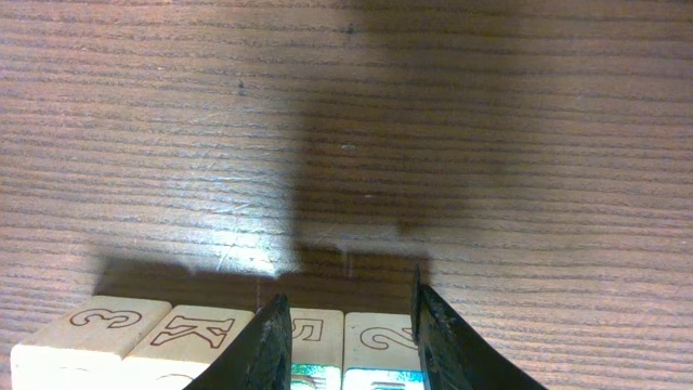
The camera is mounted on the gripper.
What's the horizontal offset of the block seen at [68, 358] from the tool tip in this view (centimeters)? Answer: 7.6 cm to the left
Tell me whether the hand should shift up or down, as the wrist camera sees it, to point at the block seen at [68, 358]. Answer: down
Looking at this photo, what's the depth of the block seen at [68, 358] (centimeters)? Answer: 9.7 cm
